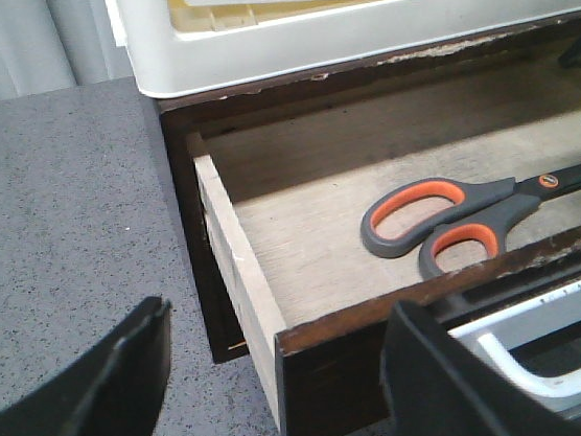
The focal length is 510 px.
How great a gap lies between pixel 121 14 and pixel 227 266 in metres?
0.128

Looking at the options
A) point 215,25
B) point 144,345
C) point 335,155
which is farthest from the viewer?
point 335,155

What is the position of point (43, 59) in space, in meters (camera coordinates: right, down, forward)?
(-0.331, -0.213, 0.678)

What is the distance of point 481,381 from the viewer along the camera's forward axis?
0.272 feet

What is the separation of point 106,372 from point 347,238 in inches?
8.78

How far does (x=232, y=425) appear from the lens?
0.346 metres

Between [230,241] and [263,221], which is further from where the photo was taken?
[263,221]

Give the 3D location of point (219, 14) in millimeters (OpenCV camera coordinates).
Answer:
(-34, -97, 240)

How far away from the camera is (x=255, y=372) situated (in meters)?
0.372

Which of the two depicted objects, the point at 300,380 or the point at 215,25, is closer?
the point at 300,380

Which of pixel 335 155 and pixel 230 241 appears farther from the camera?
pixel 335 155

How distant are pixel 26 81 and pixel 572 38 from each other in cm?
65.6

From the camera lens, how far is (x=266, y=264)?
0.282 m

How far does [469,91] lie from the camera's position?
1.326 ft

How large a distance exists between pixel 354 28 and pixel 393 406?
0.204 meters

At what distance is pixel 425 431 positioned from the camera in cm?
9.2

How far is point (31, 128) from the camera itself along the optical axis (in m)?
0.636

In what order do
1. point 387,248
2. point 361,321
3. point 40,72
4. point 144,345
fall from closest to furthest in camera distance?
point 144,345 → point 361,321 → point 387,248 → point 40,72

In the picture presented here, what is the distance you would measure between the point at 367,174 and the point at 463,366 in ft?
0.833

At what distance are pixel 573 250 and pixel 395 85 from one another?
24.9 centimetres

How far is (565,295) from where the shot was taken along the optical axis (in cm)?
20.2

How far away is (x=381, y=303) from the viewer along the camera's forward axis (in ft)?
0.580

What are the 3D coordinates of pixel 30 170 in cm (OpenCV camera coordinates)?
(-28.9, -5.2, 56.9)
